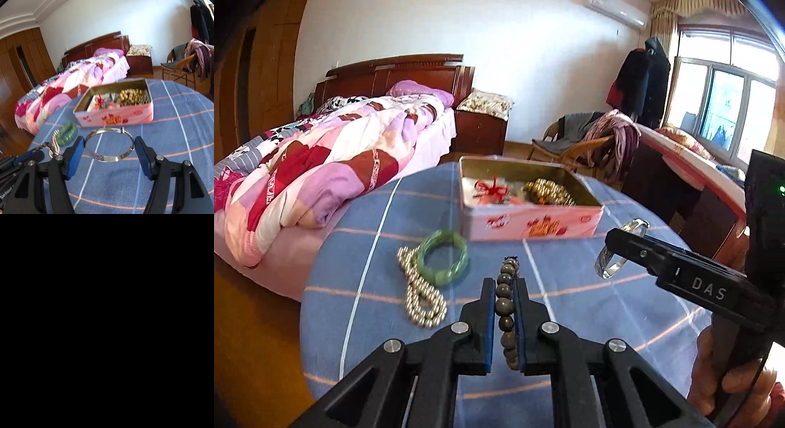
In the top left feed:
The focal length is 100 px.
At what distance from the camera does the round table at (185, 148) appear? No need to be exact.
About 13 cm from the camera.
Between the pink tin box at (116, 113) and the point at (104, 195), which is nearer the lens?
It's the point at (104, 195).
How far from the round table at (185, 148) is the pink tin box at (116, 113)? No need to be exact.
It comes to 16 cm.
